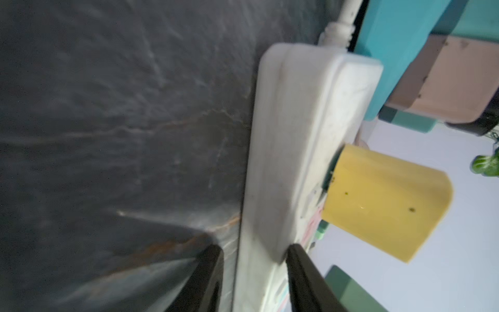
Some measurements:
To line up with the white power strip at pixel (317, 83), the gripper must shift right.
